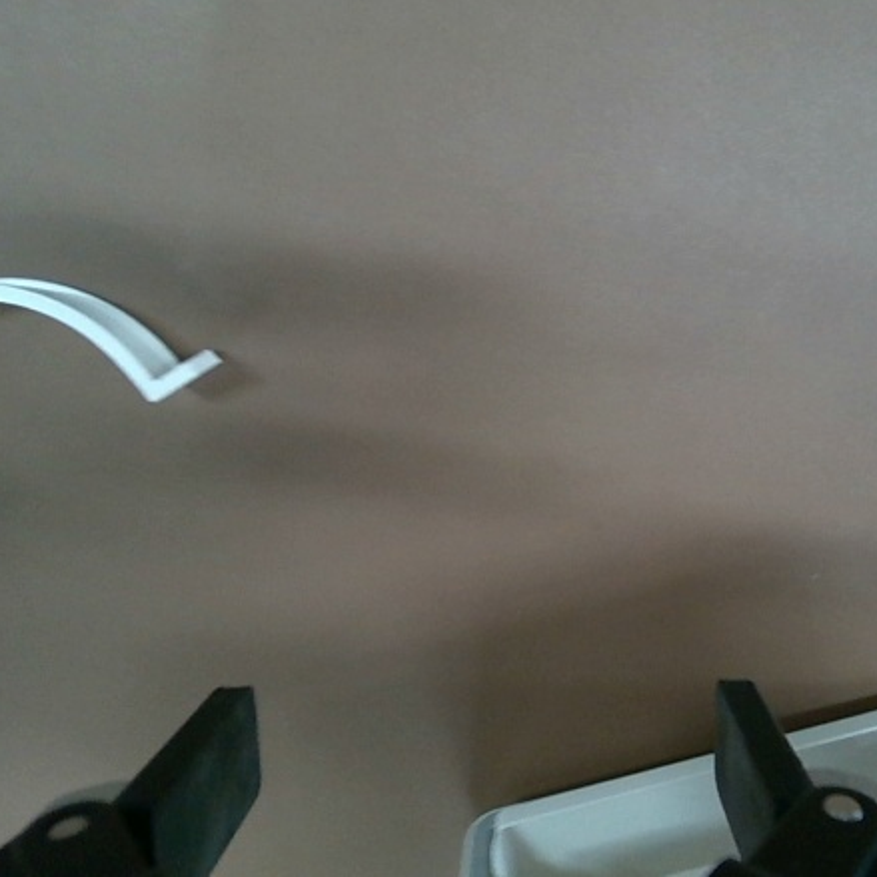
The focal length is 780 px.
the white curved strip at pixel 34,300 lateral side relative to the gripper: left
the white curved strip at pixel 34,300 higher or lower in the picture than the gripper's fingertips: higher
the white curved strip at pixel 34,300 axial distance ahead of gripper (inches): 6.5
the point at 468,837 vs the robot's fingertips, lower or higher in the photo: lower
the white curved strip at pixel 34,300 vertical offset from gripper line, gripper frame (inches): up by 3.6
